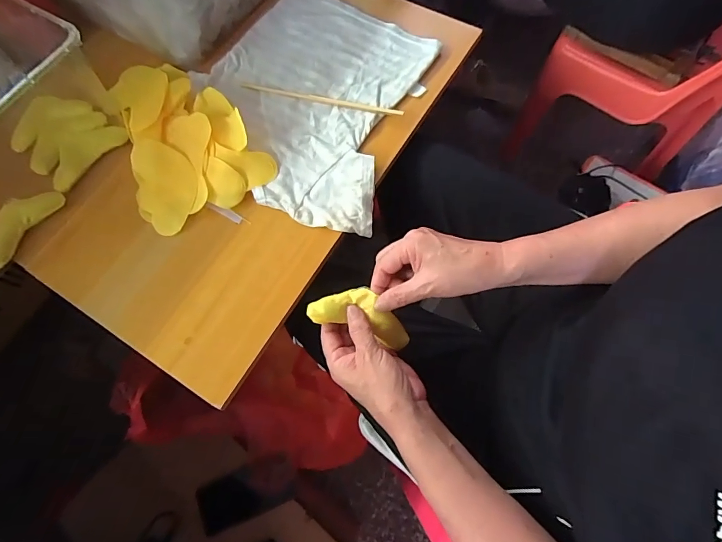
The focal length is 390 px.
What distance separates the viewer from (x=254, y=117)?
512 mm

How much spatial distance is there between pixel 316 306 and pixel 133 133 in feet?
1.09

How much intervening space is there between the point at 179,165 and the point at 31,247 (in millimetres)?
200

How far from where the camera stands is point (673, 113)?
0.73 meters

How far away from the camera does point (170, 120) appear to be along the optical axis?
0.50 m

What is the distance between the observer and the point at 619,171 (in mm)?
795

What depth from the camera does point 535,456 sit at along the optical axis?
0.33 metres

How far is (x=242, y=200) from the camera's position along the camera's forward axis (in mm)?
472

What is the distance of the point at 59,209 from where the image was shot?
18.66 inches

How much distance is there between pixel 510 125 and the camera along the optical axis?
113.7 cm

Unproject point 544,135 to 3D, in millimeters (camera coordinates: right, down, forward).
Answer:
(518, -383, 1112)

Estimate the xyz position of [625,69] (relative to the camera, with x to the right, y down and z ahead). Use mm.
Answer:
(496, -378, 741)

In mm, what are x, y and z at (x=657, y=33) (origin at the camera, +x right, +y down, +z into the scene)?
(541, -433, 722)

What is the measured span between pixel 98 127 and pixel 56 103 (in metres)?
0.08

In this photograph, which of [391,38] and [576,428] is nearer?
[576,428]

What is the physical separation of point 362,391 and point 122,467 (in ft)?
1.81

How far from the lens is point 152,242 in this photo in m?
0.47

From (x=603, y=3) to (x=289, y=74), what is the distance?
0.60 m

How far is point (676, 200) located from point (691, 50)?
1.955 ft

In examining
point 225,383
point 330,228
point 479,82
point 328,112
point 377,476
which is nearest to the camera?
point 225,383

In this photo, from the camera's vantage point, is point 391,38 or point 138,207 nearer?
point 138,207

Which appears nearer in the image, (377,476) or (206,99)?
(206,99)

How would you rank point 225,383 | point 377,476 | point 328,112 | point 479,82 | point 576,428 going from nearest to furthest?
point 576,428
point 225,383
point 328,112
point 377,476
point 479,82
